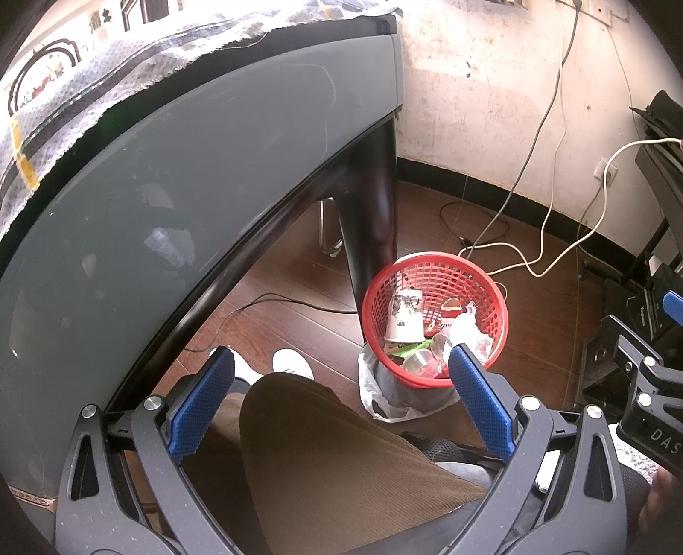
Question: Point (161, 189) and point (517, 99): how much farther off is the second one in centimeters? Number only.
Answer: 52.6

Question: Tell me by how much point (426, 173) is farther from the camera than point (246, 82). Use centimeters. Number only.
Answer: 101.0

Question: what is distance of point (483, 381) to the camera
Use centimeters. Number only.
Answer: 8.2

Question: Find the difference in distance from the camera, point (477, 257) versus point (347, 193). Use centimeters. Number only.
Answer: 57.1

